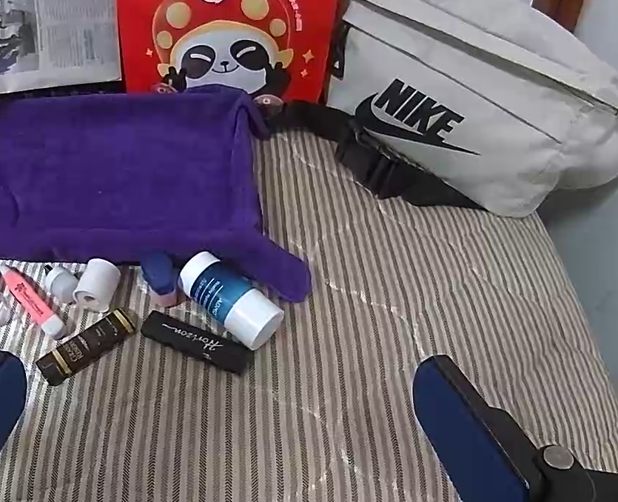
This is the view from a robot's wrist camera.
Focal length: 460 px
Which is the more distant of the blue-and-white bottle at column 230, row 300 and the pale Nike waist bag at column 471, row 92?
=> I'd go with the pale Nike waist bag.
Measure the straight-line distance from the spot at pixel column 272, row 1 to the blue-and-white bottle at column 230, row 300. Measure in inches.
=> Around 11.8 inches.
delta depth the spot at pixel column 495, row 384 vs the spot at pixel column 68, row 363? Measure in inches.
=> Roughly 2.2 inches farther from the camera.
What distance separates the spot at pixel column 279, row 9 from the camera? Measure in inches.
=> That's 16.3 inches.
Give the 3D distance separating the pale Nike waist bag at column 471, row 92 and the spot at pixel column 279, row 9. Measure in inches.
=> Around 8.1 inches, point to point.
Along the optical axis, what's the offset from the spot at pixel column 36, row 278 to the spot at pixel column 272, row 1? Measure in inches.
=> I'd say 3.3 inches.
